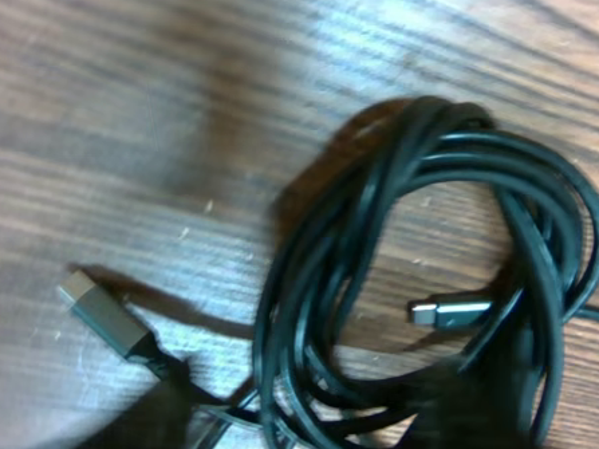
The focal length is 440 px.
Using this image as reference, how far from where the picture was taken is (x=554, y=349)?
12.6 centimetres

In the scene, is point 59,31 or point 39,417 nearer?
point 59,31

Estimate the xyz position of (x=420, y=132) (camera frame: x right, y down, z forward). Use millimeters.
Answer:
(30, -23, 108)

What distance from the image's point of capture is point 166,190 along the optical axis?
4.89 inches

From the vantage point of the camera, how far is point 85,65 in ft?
0.37

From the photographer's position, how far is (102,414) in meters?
0.15

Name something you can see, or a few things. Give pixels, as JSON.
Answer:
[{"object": "cables", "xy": [324, 241]}]

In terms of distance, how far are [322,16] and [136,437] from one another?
14.3 centimetres

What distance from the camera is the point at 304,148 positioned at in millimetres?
124

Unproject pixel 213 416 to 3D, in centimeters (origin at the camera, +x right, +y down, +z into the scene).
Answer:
(-2.8, 6.4, 14.6)

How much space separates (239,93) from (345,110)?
2.9cm

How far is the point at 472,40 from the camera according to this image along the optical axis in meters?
0.12

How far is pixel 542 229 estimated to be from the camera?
0.13 meters

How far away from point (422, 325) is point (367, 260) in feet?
0.15

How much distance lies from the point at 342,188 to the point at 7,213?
0.09 m

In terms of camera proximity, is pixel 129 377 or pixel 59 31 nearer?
pixel 59 31

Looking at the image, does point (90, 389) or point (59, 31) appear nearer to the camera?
point (59, 31)

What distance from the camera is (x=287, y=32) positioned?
0.373ft
